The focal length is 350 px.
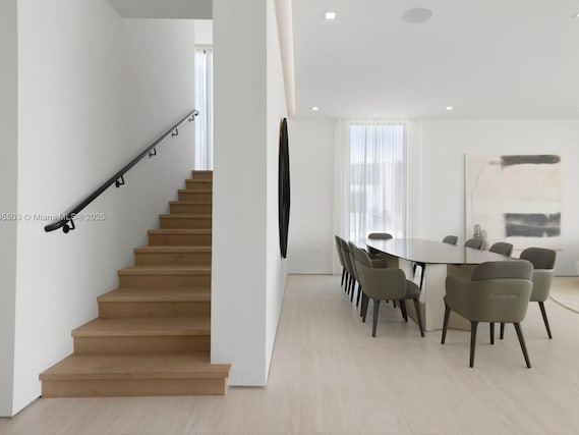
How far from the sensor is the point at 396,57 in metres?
4.03

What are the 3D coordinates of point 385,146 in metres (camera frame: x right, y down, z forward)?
(1.82, -1.35, 6.62)

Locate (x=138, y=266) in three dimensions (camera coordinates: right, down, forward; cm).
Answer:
(-137, 44, 324)

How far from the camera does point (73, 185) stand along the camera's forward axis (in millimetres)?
2438

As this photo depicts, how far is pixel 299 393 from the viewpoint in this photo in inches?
85.5

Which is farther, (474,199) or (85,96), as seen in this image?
(474,199)

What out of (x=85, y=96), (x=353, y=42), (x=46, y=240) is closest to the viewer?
(x=46, y=240)

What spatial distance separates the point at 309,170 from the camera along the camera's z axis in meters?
6.68

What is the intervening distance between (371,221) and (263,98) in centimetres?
481

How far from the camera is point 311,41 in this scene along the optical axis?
364 cm

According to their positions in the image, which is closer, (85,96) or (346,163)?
(85,96)

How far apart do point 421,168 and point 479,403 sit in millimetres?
5165

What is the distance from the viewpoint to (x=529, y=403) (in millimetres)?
2029

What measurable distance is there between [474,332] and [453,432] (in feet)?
3.30

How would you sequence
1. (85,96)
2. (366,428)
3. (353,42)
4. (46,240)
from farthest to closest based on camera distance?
(353,42) > (85,96) > (46,240) > (366,428)

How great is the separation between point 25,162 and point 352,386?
92.2 inches

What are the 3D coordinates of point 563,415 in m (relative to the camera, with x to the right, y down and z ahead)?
(1.53, 1.10, 1.91)

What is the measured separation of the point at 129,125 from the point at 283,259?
2384 millimetres

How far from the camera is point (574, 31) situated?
337 centimetres

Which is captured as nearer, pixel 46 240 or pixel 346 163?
pixel 46 240

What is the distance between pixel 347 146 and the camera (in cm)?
661

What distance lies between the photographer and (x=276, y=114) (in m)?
3.27

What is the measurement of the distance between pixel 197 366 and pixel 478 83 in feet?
16.1
